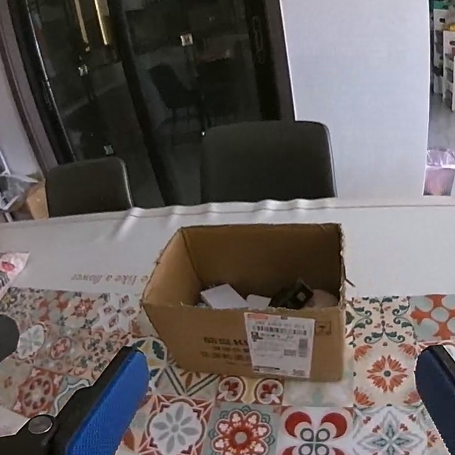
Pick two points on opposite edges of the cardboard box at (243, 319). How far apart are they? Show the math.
Actual span ≈ 20.1 cm
Edge pixels: (243, 224), (243, 375)
Span in pixels = 375 - 224 = 151 px
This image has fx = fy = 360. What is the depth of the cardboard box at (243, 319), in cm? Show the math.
Depth = focal length × actual span / span in pixels = 360 × 20.1 / 151 = 47.9 cm
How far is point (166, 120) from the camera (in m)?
1.663
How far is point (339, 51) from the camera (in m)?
1.275
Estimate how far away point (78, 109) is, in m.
1.709
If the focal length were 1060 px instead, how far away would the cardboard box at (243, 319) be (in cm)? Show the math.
Depth = focal length × actual span / span in pixels = 1060 × 20.1 / 151 = 141.1 cm
